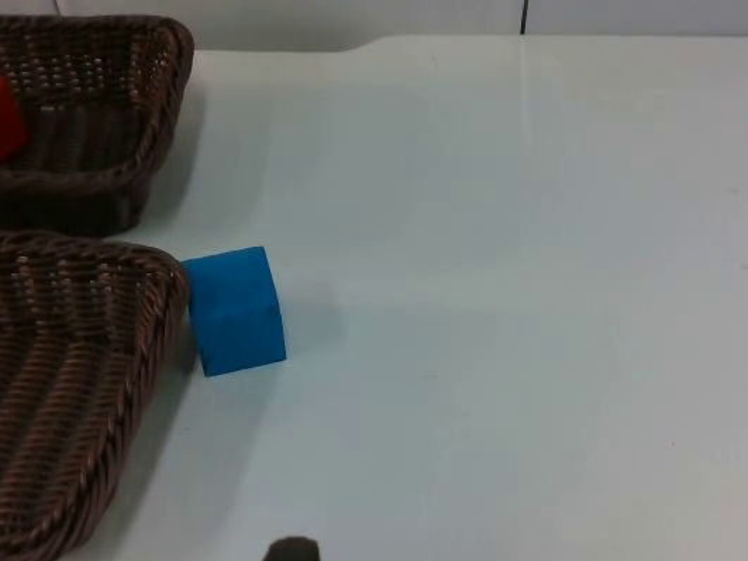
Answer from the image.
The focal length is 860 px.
need width of the blue cube
In cm, please. Digits only.
4.9
What's the camera's distance to the blue cube (cm)? Digits only.
46.6
